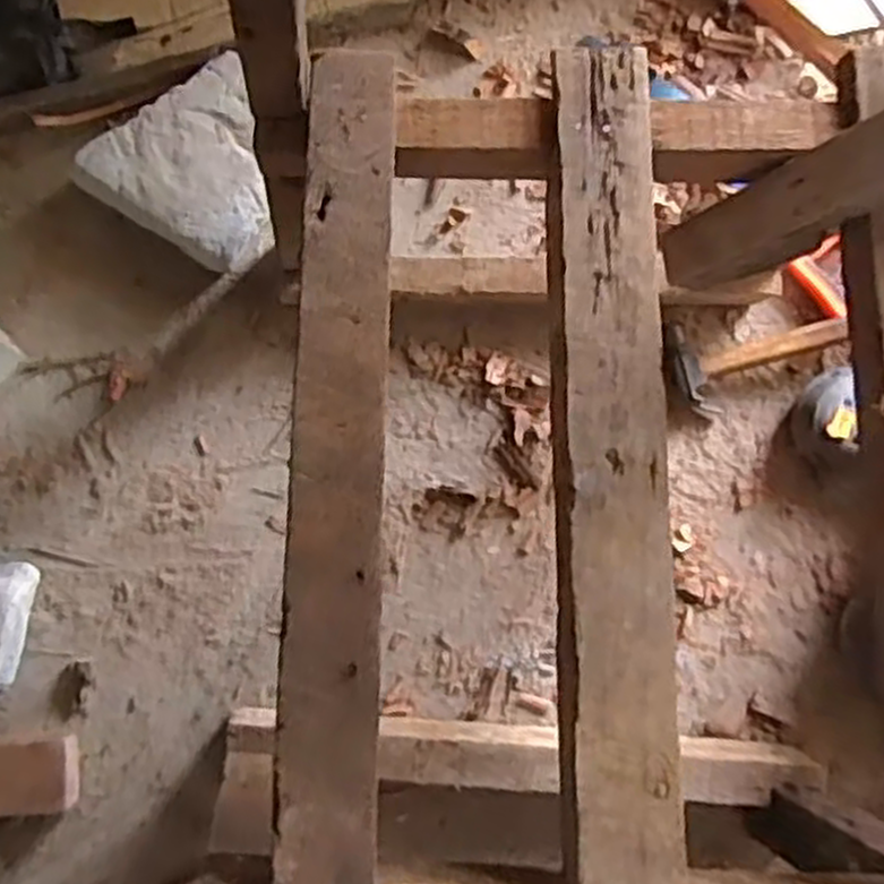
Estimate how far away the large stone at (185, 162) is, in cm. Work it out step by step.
Edges: (74, 182), (242, 70)
Actual size ≈ 20.7 cm
Size in pixels = √((242 - 74)² + (182 - 70)²) = 202 px
Focal length ≈ 890 px
Distance = focal length × actual size / size in pixels = 890 × 20.7 / 202 = 91.2 cm
